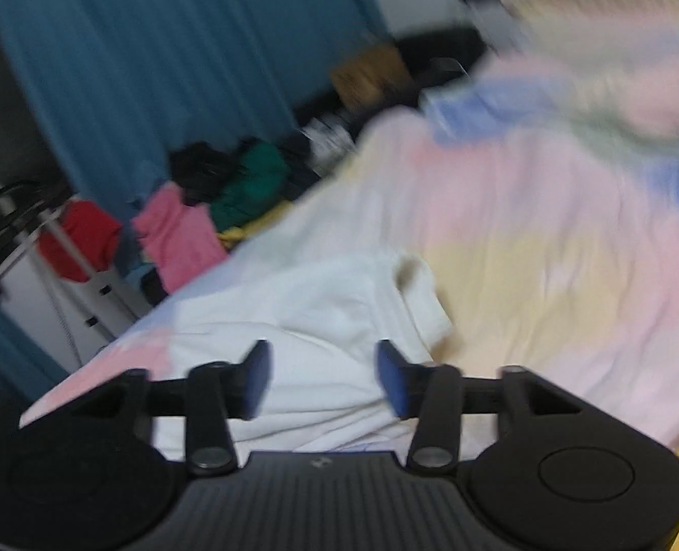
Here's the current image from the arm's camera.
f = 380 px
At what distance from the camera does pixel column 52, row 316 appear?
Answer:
Roughly 1555 mm.
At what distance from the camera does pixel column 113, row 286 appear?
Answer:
Roughly 1343 mm.
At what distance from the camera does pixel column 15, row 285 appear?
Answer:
Roughly 1416 mm.
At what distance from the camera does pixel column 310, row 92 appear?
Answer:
Roughly 1497 mm.
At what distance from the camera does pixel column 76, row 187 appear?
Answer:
Roughly 1288 mm.
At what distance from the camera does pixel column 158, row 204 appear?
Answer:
Roughly 1352 mm.
